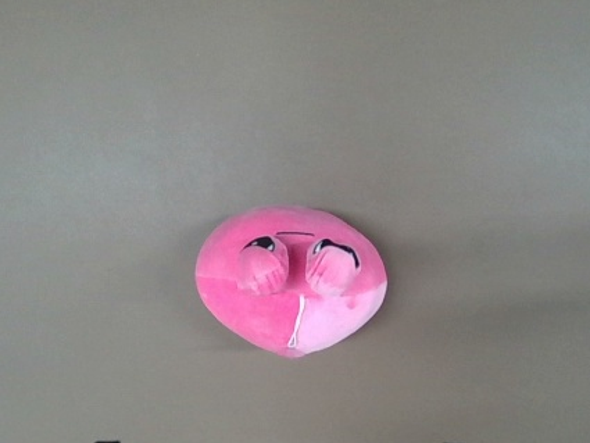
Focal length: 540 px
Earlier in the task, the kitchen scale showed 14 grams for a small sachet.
[request] Could you estimate how far the pink toy located at (293,282) is from the camera (m)?
[reply] 0.471
[request] Depth comparison between the surface at (283,97) and the surface at (271,231): which is farther?
[reply] surface at (283,97)
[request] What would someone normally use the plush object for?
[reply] It is normally used for cuddling, playing with or decoration.
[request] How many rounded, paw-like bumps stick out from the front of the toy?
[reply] Two
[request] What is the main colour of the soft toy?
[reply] Pink
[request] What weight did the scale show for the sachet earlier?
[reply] The scale showed 14 grams.
